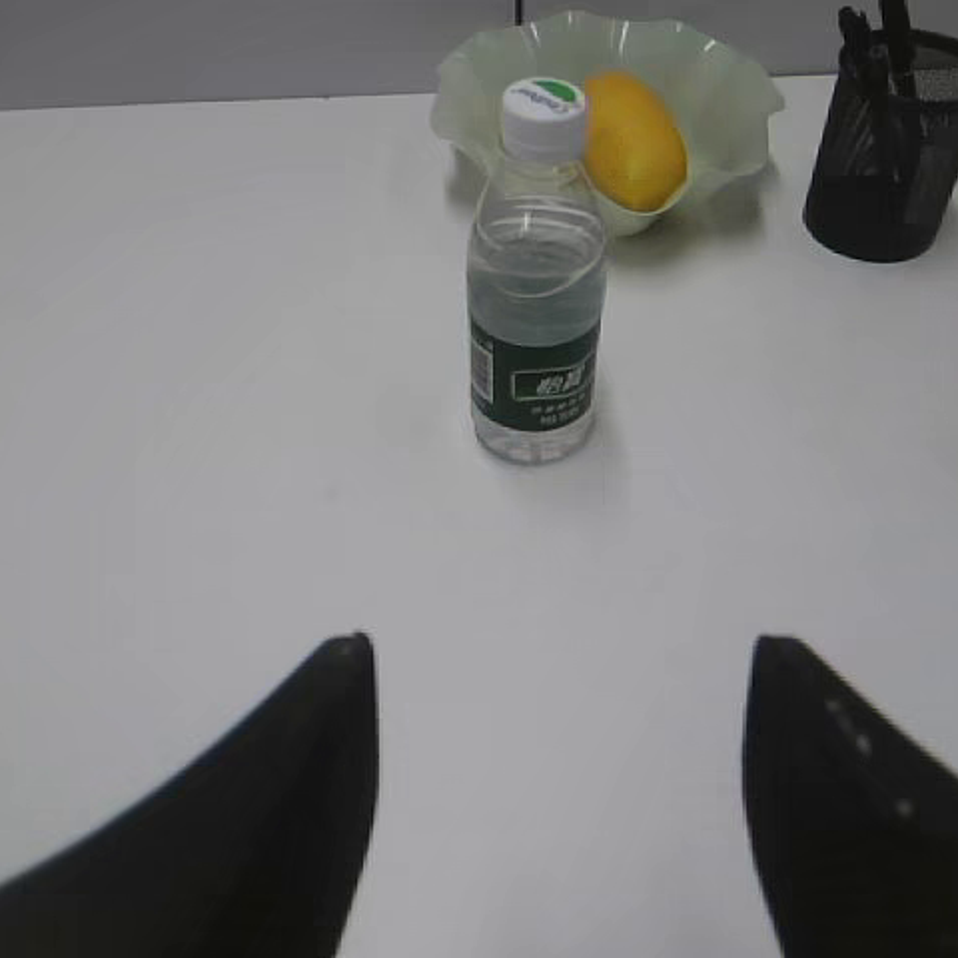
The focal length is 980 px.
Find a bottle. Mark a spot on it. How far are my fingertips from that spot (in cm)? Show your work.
Where the fingertips would meet: at (559, 732), depth ≈ 12.0 cm
Bottle: at (533, 264), depth ≈ 38.2 cm
Ahead = object depth - fingertip depth = 38.2 - 12.0 = 26.2 cm
Right of the fingertips ≈ -0.4 cm
Down from the fingertips ≈ -10.5 cm
Distance = √(ahead² + right² + down²) = √(26.2² + (-0.4)² + (-10.5)²) = 28.2 cm
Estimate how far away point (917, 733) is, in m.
0.38
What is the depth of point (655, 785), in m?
0.36
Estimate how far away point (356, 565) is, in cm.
42.0
